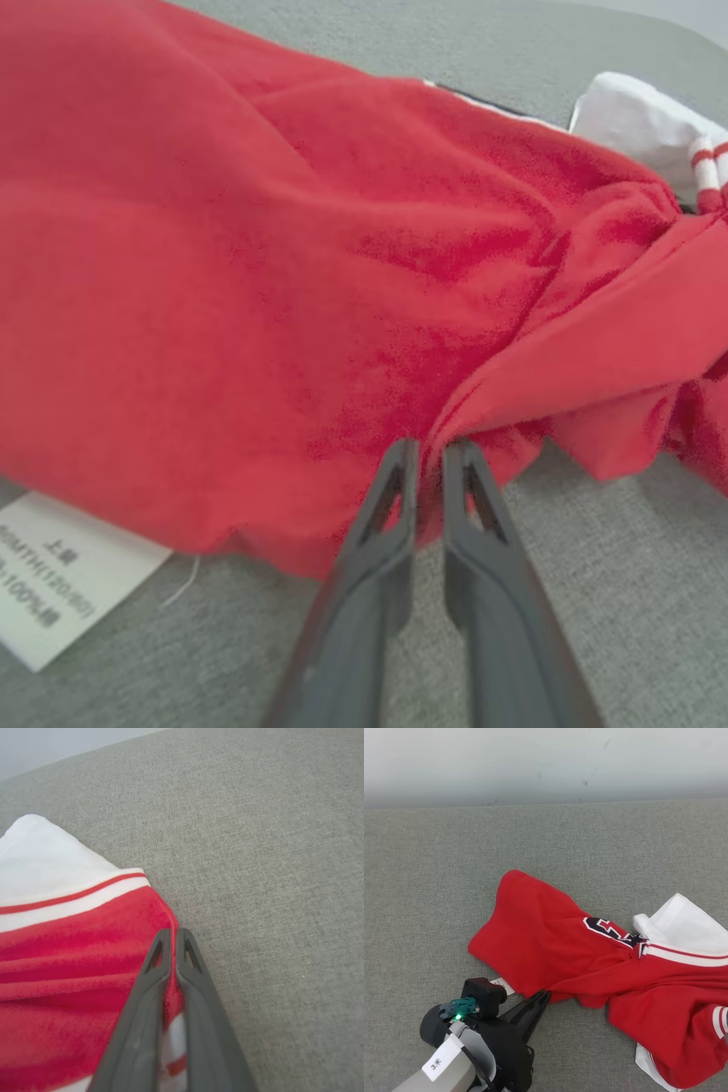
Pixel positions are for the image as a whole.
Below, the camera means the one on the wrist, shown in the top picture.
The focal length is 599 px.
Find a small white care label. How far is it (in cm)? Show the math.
Pixel: (40, 576)
Edges: (0, 508), (102, 618)
Size in pixels = √((102 - 0)² + (618 - 508)²) = 150 px
Physical size ≈ 2.7 cm
Depth = focal length × physical size / size in pixels = 599 × 2.7 / 150 = 10.8 cm
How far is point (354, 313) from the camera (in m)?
0.13
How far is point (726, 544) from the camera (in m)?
0.17
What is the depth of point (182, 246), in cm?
12.7
